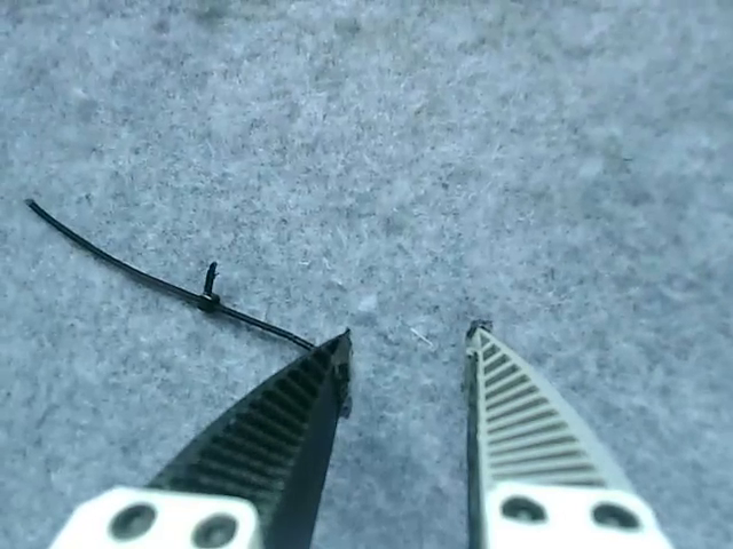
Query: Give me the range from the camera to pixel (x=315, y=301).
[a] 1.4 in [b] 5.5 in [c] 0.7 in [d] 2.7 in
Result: [b] 5.5 in
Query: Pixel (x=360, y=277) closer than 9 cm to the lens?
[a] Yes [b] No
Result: [b] No
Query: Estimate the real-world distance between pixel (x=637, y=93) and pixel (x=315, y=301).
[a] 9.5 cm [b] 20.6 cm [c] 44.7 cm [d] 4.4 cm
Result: [a] 9.5 cm
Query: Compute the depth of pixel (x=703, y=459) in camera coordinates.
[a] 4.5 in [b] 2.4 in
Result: [a] 4.5 in
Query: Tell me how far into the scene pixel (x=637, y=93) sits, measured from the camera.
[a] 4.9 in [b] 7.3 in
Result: [a] 4.9 in
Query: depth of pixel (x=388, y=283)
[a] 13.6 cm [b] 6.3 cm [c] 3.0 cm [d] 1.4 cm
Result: [a] 13.6 cm
